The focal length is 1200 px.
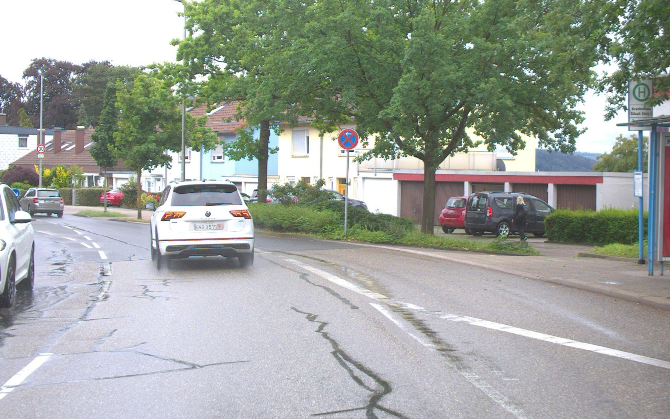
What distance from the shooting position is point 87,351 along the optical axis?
11.4 m

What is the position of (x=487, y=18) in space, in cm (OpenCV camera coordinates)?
(450, -540, 3477)

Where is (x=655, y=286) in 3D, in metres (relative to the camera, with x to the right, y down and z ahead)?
(4.45, 1.11, 16.47)

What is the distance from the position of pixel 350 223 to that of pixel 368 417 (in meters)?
25.3

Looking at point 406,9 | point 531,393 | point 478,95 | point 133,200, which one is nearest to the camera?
point 531,393

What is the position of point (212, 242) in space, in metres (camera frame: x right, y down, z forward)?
(-2.13, 0.65, 21.19)

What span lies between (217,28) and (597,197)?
53.4 ft

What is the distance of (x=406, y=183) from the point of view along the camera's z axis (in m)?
56.7

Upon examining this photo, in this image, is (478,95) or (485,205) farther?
(485,205)

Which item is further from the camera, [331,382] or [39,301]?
[39,301]

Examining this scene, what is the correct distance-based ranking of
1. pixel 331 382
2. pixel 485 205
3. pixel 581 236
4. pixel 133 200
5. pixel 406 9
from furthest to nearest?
pixel 133 200, pixel 485 205, pixel 581 236, pixel 406 9, pixel 331 382

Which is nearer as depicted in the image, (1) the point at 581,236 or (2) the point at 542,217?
(1) the point at 581,236

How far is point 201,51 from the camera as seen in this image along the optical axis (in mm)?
42505

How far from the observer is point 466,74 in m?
30.1

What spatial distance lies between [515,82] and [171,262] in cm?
1454

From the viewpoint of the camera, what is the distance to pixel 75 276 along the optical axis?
834 inches

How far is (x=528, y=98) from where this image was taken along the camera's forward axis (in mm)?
32781

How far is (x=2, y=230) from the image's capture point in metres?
15.9

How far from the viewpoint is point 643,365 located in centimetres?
1015

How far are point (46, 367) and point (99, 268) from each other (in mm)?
13047

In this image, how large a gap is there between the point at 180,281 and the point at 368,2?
14114mm

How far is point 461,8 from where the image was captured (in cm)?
3246

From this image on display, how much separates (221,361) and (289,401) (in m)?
1.92
